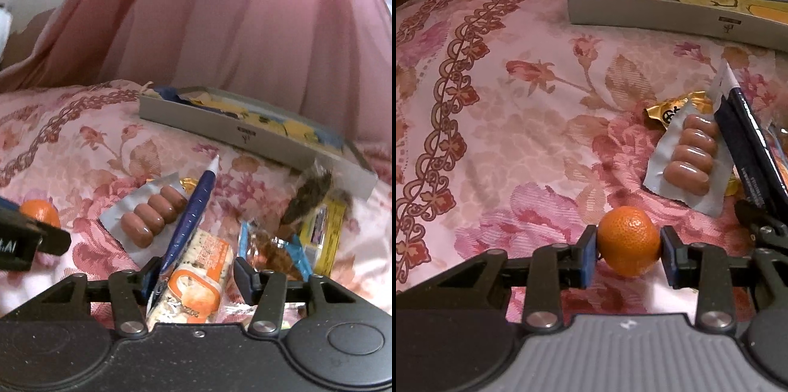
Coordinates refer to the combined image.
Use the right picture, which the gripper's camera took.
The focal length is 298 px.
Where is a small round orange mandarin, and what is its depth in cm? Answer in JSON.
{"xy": [628, 245], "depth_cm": 13.7}
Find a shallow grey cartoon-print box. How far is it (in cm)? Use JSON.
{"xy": [707, 16], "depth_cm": 27.1}
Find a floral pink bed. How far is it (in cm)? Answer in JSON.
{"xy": [467, 123], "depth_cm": 22.3}
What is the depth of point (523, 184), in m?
0.21
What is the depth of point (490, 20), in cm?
28.1
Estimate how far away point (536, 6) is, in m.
0.32
